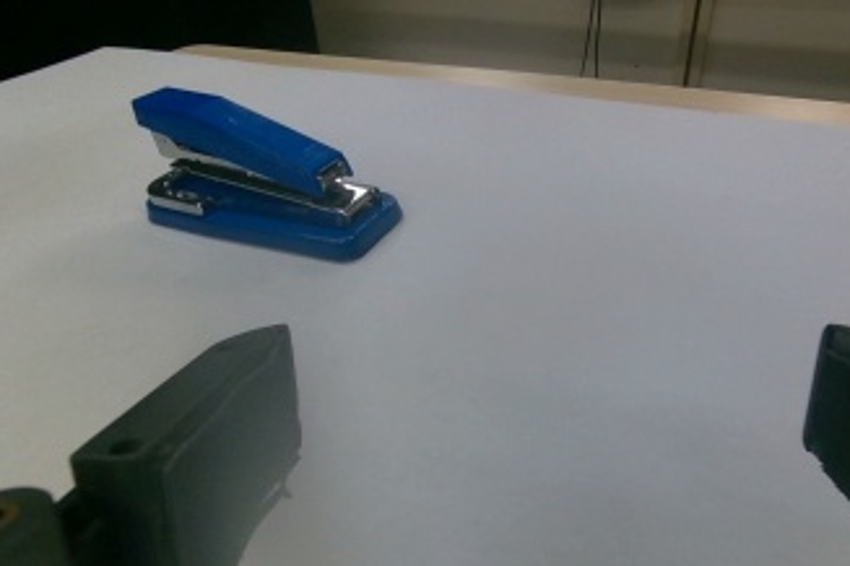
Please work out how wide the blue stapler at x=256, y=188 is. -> 0.06 metres.
